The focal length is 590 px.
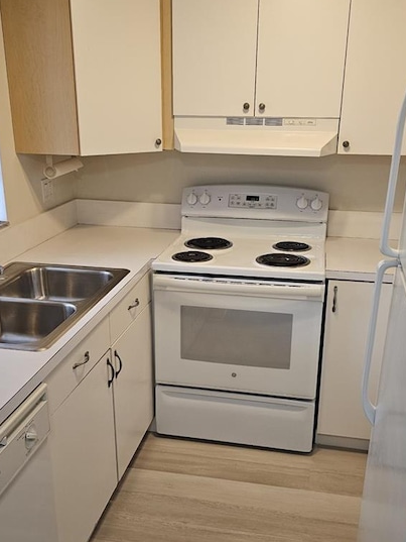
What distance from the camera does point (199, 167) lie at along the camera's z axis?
3.19 metres

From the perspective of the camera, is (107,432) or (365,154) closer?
(107,432)

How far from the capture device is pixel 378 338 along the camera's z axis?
2.57 m

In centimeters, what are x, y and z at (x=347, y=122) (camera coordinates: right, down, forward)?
(64, -65, 270)

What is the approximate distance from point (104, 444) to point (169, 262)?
2.79ft

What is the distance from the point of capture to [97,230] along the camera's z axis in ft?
10.6

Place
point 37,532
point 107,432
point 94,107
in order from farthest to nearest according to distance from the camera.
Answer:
1. point 94,107
2. point 107,432
3. point 37,532

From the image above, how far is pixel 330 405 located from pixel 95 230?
1521mm

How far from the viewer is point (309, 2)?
260 centimetres

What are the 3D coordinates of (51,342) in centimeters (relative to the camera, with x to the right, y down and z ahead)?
(-45, 21, 175)

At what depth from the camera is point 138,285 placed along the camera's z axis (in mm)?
2538

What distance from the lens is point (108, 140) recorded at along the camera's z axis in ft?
8.89

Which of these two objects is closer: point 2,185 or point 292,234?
point 2,185

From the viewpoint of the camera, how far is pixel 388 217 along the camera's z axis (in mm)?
1435

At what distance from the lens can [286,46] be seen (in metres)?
2.67

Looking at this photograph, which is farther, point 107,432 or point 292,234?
point 292,234

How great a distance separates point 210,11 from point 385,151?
0.99 metres

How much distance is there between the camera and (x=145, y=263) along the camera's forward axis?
8.58ft

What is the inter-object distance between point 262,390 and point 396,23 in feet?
5.46

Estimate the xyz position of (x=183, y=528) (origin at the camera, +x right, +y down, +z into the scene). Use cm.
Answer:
(-8, 102, 230)

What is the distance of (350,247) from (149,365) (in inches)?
44.1

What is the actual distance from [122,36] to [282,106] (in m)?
0.77

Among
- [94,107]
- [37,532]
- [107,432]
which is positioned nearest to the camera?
[37,532]
